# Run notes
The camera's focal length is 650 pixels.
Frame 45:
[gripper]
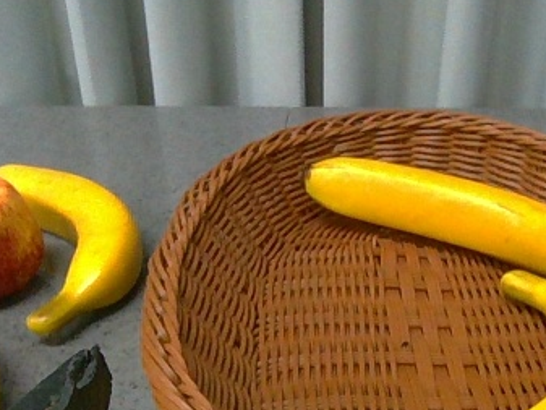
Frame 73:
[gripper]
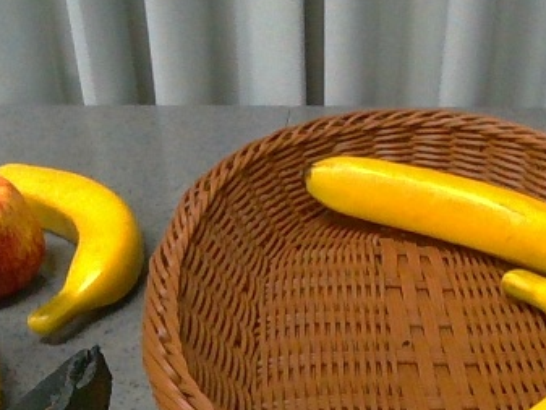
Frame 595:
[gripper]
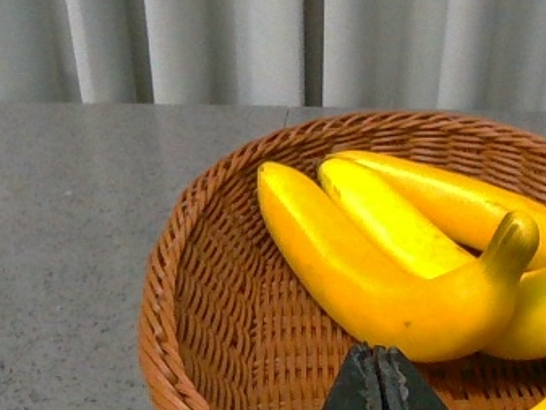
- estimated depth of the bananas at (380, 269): 12 inches
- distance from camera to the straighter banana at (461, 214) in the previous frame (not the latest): 14 inches
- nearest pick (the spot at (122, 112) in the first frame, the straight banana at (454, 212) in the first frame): the straight banana at (454, 212) in the first frame
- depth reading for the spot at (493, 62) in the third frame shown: 26 inches
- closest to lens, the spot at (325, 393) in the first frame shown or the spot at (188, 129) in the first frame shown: the spot at (325, 393) in the first frame shown
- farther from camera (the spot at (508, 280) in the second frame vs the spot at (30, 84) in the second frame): the spot at (30, 84) in the second frame
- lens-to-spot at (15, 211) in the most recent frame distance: 19 inches
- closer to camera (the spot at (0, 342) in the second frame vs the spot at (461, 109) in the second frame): the spot at (0, 342) in the second frame
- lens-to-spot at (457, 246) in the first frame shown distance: 15 inches
